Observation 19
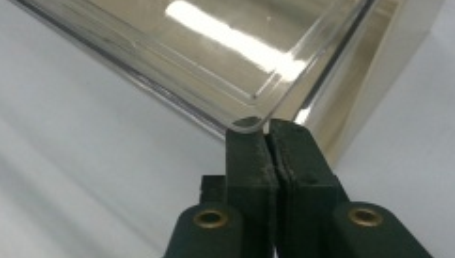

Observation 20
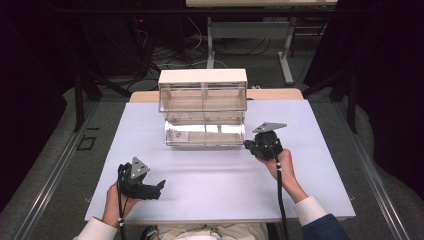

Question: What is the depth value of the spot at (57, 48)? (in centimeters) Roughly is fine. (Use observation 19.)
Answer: About 27 cm

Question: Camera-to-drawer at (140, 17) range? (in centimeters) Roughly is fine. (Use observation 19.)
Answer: About 27 cm

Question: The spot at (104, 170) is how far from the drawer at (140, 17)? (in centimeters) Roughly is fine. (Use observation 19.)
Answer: About 11 cm

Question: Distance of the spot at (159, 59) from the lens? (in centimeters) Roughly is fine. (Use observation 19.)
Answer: About 25 cm

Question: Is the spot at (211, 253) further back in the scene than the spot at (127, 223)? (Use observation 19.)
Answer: No

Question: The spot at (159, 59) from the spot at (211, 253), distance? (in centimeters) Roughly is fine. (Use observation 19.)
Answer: About 20 cm

